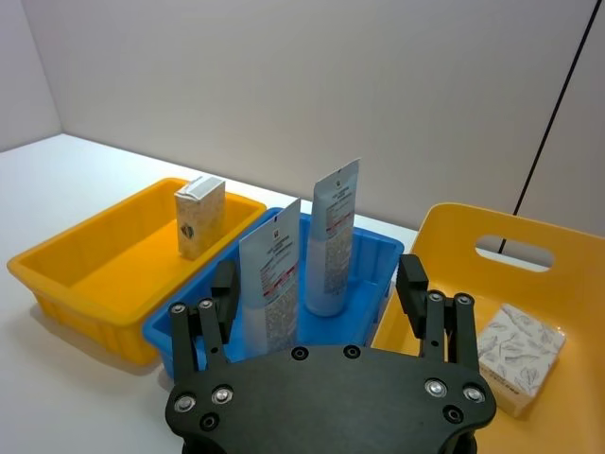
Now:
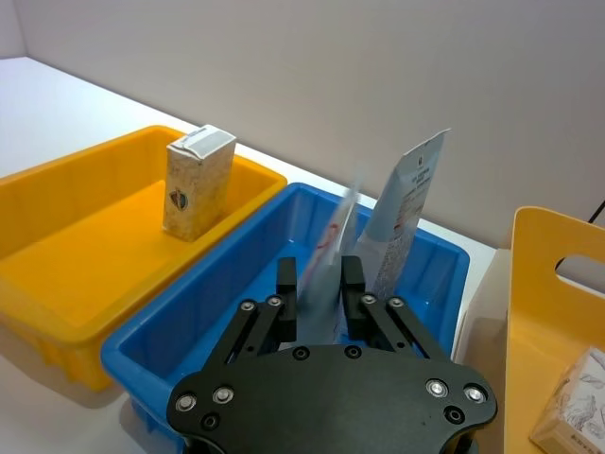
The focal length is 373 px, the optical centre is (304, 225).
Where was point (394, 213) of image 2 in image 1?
[323, 220]
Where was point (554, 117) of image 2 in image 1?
[463, 132]
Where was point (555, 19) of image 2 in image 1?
[444, 63]
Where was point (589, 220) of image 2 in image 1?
[514, 207]
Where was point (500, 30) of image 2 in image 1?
[409, 74]
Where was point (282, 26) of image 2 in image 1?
[254, 88]
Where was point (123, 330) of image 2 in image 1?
[154, 315]
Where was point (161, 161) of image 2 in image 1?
[173, 204]
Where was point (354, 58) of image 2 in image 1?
[310, 105]
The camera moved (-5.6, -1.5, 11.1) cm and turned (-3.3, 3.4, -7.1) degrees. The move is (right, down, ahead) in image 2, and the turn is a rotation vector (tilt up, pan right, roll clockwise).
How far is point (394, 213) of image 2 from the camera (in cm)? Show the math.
Same point in image 1: (323, 220)
Lens distortion: small
Without the rotation = (323, 220) rotated by (3.3, -3.4, 7.1) degrees = (303, 200)
Disparity in x = 303 - 394 = -91 px
Pixels from centre = 303 - 304 = -1 px
Depth = (focal length * move right - pixels from centre * move ahead) / disparity = (373 * (-5.6) - (-1) * 11.1) / (-91) = (-2088.8 - (-11.1)) / (-91) = -2077.7 / (-91) = 22.8 cm
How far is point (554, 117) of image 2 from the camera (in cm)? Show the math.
Same point in image 1: (463, 132)
Lens distortion: small
Without the rotation = (463, 132) rotated by (3.3, -3.4, 7.1) degrees = (451, 130)
Disparity in x = 451 - 554 = -103 px
Pixels from centre = 451 - 304 = 147 px
Depth = (focal length * move right - pixels from centre * move ahead) / disparity = (373 * (-5.6) - 147 * 11.1) / (-103) = (-2088.8 - 1631.7) / (-103) = -3720.5 / (-103) = 36.1 cm
